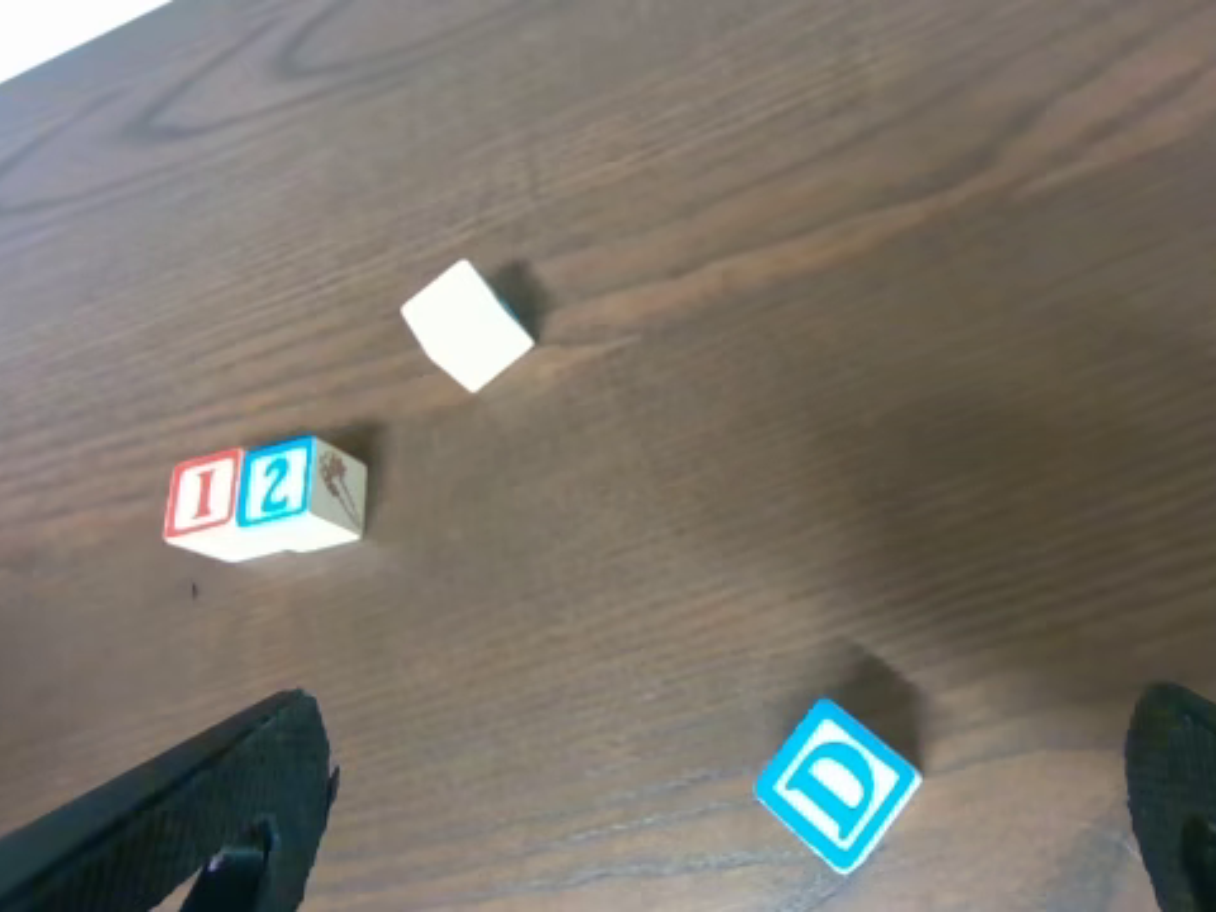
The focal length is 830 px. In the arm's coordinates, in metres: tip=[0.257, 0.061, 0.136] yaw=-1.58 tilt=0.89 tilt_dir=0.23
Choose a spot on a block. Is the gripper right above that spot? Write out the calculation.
Block: pixel (837, 784)
Spot straight below the gripper: (853, 789)
Error right in the picture ≈ -0.004 m
Error up in the picture ≈ 0.002 m
Picture right, in the arm's axes = (cos(yaw), sin(yaw)) = (cos(-1.58), sin(-1.58)) = (-0.009, -1.000)
Picture up, in the arm's axes = (-sin(yaw), cos(yaw)) = (1.000, -0.009)
Move = error right × picture right + error up × picture up = -0.004 × (-0.009, -1.000) + 0.002 × (1.000, -0.009) = (0.002, 0.004) m
New position = tip + move = (0.257, 0.061) + (0.002, 0.004) = (0.259, 0.065) m
Distance to move = √(0.002² + 0.004²) = 0.004 m
Lined up (within 0.02 m)? 0.004 < 0.02, so yes
